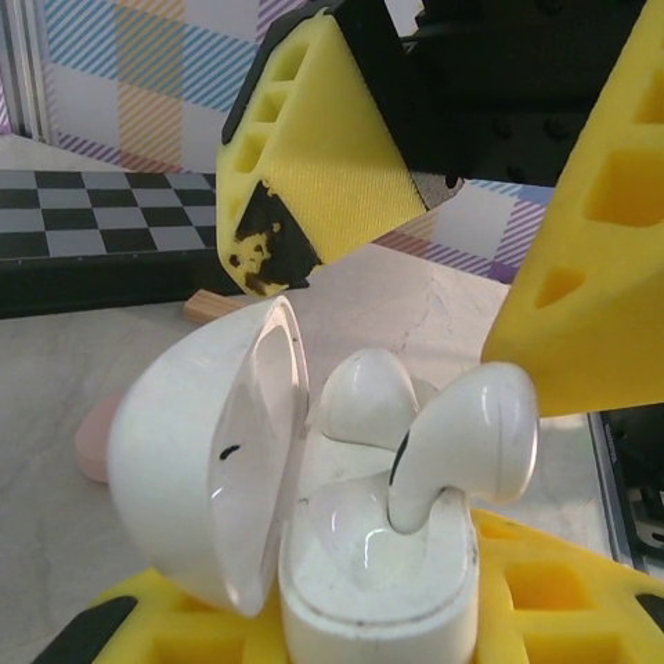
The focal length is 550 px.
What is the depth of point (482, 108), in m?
0.14
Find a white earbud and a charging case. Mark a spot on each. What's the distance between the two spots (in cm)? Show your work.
White earbud: at (472, 441), depth ~ 5.6 cm
Charging case: at (235, 498), depth ~ 5.5 cm
Difference across the image ~ 2.5 cm
Depth difference = 5.6 - 5.5 = 0.1 cm
Total distance = sqrt(difference across the image**2 + depth difference**2) = sqrt(2.5**2 + 0.1**2) = 2.5 cm
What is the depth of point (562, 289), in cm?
6.6
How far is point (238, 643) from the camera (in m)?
0.06
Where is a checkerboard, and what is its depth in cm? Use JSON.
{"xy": [38, 241], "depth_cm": 42.4}
